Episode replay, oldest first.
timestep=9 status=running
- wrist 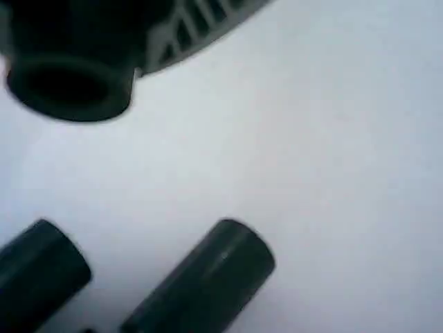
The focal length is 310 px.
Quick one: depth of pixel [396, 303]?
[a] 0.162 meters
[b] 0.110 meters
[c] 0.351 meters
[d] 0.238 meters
d

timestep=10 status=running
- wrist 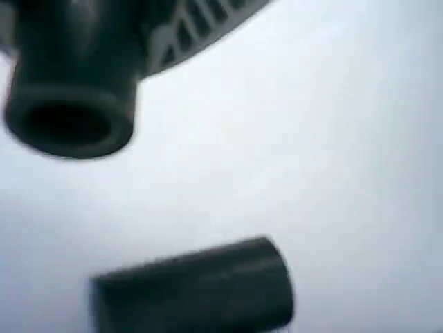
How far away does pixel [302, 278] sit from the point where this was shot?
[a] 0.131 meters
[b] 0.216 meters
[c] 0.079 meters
b

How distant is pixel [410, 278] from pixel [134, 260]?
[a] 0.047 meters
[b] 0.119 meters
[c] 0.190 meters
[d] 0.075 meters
c

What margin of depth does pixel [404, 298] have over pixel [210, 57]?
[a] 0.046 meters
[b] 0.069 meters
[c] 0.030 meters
b

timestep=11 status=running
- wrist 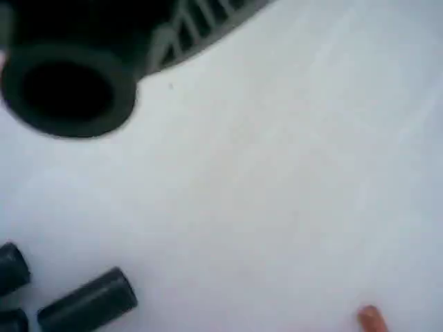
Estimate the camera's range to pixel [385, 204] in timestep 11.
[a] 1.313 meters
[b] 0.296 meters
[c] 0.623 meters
b

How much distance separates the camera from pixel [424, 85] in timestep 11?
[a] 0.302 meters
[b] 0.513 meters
a

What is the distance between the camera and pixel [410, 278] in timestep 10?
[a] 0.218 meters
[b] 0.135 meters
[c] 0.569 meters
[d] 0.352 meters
a

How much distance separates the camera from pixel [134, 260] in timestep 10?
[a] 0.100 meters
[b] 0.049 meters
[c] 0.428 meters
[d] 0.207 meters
d

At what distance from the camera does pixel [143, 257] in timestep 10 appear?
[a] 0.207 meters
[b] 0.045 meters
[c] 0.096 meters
a

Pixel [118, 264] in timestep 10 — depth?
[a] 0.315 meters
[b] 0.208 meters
b

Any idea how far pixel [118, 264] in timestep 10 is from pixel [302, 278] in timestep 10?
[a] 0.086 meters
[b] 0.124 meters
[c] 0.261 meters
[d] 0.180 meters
b

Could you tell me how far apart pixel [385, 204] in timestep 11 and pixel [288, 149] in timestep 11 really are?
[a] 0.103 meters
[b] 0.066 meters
a

